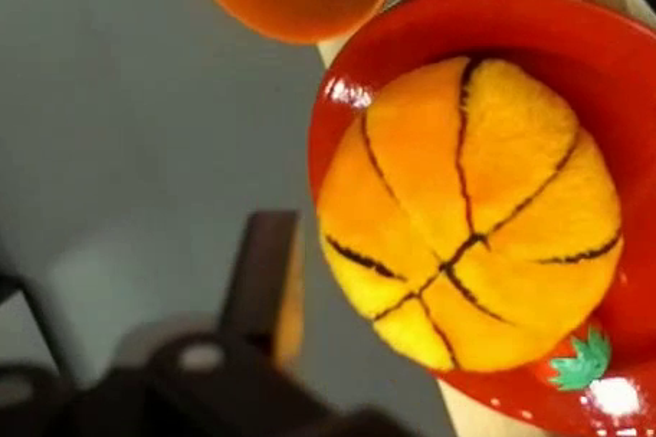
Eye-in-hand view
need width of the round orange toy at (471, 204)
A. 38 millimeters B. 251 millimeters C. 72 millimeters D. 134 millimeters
D. 134 millimeters
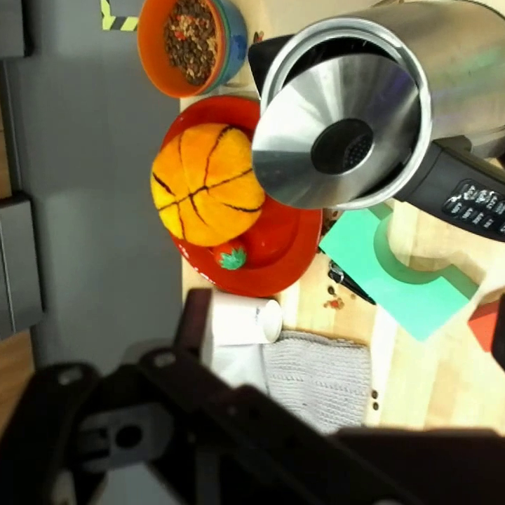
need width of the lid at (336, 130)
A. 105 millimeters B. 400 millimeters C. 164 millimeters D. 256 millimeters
A. 105 millimeters
